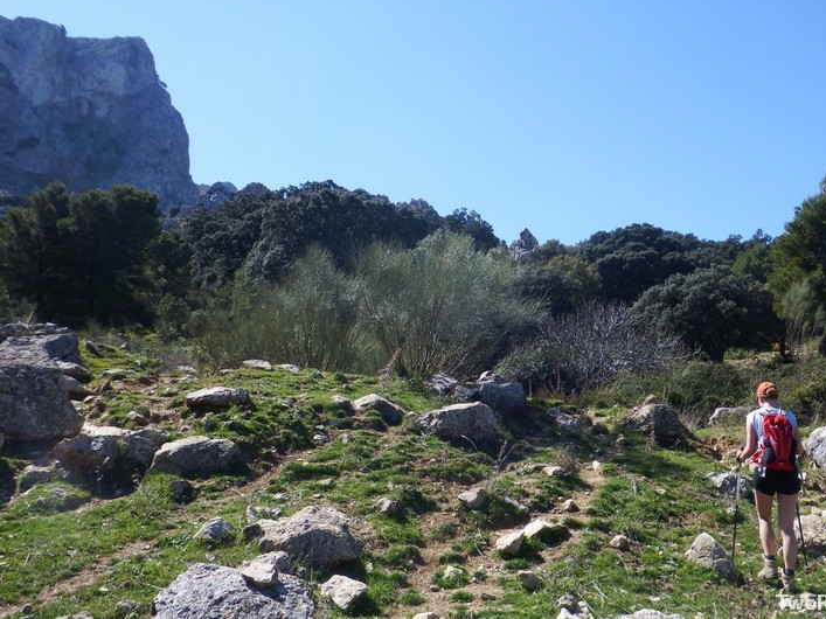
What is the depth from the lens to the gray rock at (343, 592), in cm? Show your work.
Edge pixels: (327, 579), (358, 600)
Real size across the line of sight ≈ 26.2 cm
Size in the image = √((358 - 327)² + (600 - 579)²) = 37 px
Focal length ≈ 760 px
Depth = focal length × real size / size in the image = 760 × 26.2 / 37 = 538.2 cm
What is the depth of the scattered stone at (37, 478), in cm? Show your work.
Edge pixels: (17, 485), (55, 471)
Real size across the line of sight ≈ 38.3 cm
Size in the image = √((55 - 17)² + (485 - 471)²) = 40 px
Depth = focal length × real size / size in the image = 760 × 38.3 / 40 = 727.7 cm
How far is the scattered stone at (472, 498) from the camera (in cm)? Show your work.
Edge pixels: (457, 497), (487, 497)
Real size across the line of sight ≈ 30.8 cm
Size in the image = 487 - 457 = 30 px
Depth = focal length × real size / size in the image = 760 × 30.8 / 30 = 780.3 cm
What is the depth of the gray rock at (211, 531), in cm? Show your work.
Edge pixels: (193, 537), (232, 525)
Real size across the line of sight ≈ 33.1 cm
Size in the image = √((232 - 193)² + (537 - 525)²) = 41 px
Depth = focal length × real size / size in the image = 760 × 33.1 / 41 = 613.6 cm
